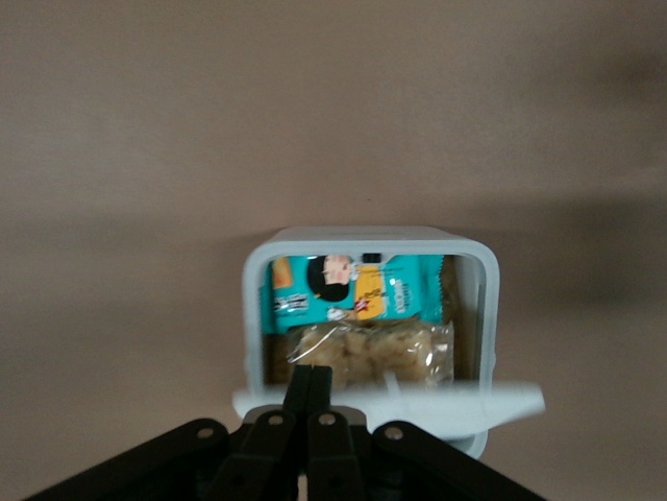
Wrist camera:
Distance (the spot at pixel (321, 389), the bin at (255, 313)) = 0.098 meters
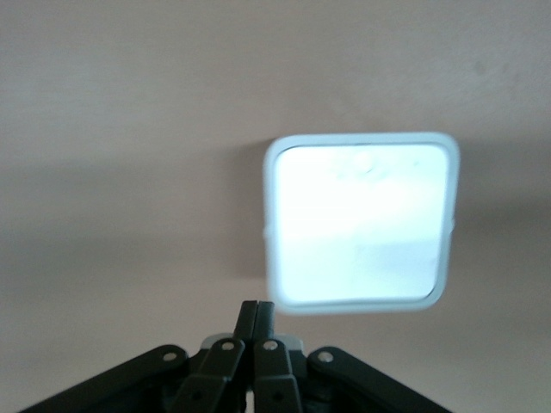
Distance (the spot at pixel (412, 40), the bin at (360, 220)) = 0.206 meters
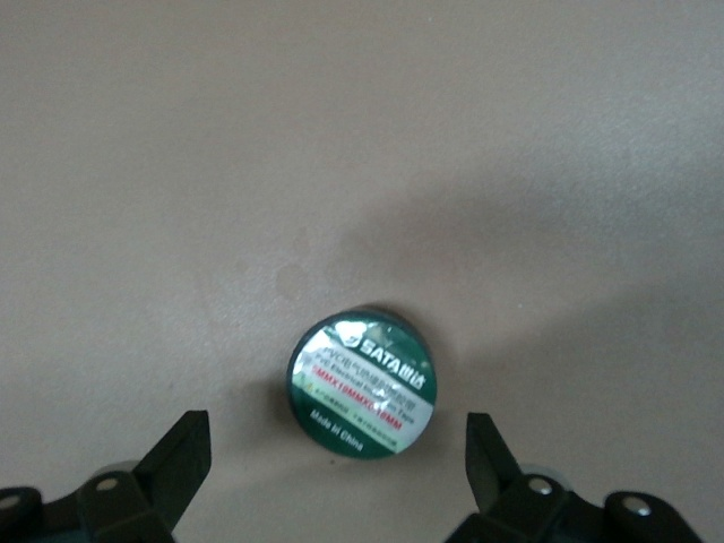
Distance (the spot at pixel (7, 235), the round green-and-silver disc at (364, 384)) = 0.163 meters
